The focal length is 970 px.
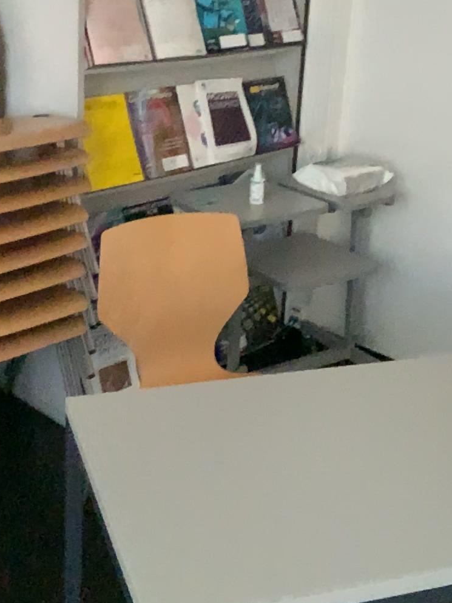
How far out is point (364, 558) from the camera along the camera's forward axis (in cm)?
144

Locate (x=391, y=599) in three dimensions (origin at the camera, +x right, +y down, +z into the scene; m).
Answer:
(0.23, 0.41, 1.42)

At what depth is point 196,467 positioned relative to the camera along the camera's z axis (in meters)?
1.61

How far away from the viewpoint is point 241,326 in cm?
275

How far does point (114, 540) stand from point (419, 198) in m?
2.11

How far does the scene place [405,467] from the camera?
1656 millimetres

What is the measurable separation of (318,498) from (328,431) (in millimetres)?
214

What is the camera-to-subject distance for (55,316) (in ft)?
8.71

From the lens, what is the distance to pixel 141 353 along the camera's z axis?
2.53 m

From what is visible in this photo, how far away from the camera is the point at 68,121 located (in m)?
2.72

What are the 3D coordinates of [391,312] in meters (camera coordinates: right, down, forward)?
(0.58, 0.04, 3.42)

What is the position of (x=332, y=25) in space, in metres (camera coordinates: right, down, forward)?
(0.37, -0.96, 3.29)

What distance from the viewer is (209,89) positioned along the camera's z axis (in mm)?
3113

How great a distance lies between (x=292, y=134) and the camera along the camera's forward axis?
344cm
